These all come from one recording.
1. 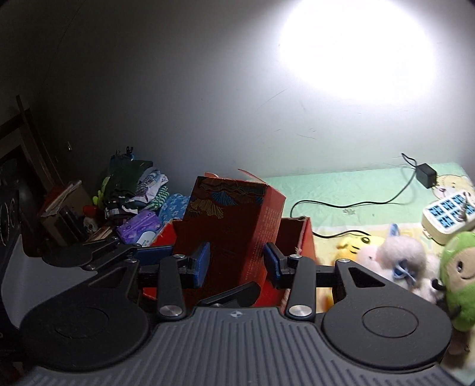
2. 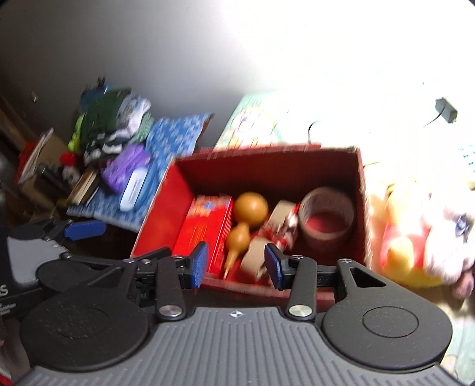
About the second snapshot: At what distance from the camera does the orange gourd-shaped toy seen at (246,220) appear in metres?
Approximately 0.338m

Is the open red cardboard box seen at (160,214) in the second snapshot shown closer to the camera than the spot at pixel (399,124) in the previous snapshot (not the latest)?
Yes

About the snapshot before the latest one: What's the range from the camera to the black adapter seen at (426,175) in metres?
Approximately 0.414m

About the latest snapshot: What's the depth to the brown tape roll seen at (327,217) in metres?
Approximately 0.319m

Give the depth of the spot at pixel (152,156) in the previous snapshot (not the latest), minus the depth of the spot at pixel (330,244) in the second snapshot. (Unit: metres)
0.731m

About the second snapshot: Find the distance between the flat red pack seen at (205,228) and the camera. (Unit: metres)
Approximately 0.348m

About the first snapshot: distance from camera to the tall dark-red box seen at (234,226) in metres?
Approximately 0.140m

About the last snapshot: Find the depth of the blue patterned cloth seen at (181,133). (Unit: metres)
Approximately 0.664m

